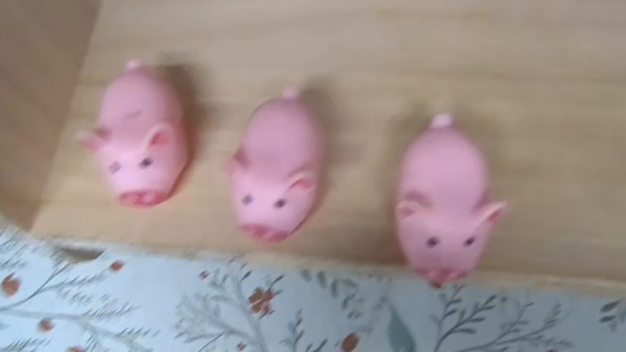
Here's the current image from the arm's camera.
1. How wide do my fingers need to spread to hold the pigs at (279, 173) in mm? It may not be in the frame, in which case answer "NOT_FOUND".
30 mm
